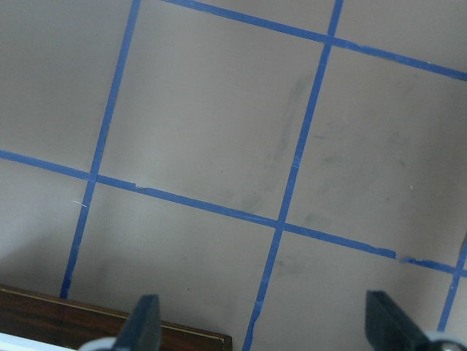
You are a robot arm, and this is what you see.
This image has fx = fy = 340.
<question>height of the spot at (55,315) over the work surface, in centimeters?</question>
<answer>4.3</answer>
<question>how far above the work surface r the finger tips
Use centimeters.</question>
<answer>27.1</answer>
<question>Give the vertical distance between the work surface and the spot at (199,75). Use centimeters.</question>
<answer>0.0</answer>
